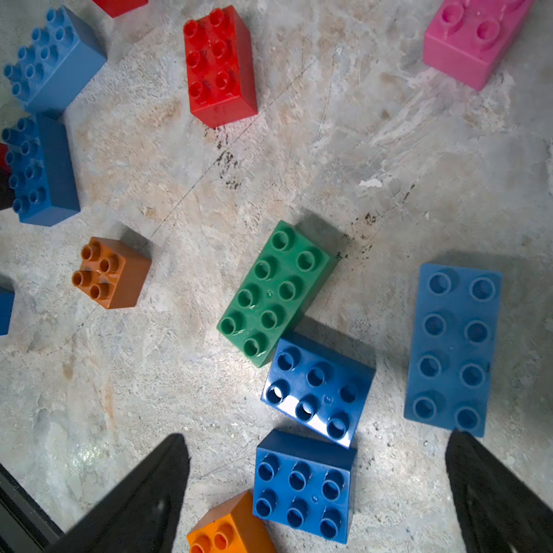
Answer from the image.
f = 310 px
When the orange brick located at 228,526 and the green oblong brick located at 276,291 are compared, the object farther from the robot's fingertips is the orange brick.
The side of the image the green oblong brick located at 276,291 must move toward to reach the light blue eight-stud brick located at 453,344 is the right.
Considering only the image's vertical axis, the way the orange brick located at 228,526 lies from the light blue eight-stud brick located at 453,344 is down.
